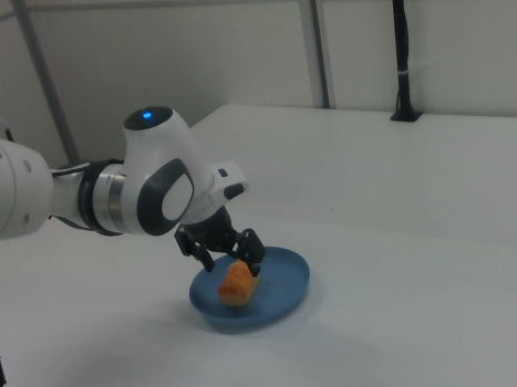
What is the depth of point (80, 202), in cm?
91.9
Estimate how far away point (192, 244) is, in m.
1.17
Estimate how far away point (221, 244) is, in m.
1.10
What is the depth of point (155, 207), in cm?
89.4
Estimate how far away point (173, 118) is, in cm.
92.8
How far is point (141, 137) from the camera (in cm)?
90.6
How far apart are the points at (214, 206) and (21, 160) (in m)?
0.37
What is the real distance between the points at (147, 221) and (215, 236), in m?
0.18
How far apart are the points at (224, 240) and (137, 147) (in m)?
0.24
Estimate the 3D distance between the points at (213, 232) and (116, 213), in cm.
19.2
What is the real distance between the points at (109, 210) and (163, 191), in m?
0.08
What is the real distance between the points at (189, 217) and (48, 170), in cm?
31.1
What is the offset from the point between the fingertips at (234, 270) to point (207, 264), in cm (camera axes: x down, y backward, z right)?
-1.0, 0.0, -4.7
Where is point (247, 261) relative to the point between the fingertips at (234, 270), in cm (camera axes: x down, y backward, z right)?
-1.6, 5.9, 3.1
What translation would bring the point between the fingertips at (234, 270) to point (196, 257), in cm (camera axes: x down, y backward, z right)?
-2.4, 2.2, -6.2
